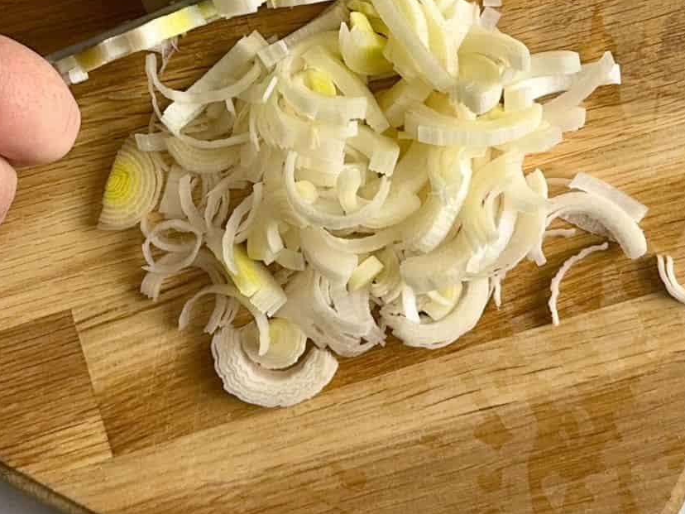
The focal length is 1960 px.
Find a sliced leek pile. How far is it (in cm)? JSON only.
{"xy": [366, 178], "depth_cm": 56.1}
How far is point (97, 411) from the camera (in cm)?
56.7
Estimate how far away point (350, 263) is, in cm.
55.4
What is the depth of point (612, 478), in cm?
56.3
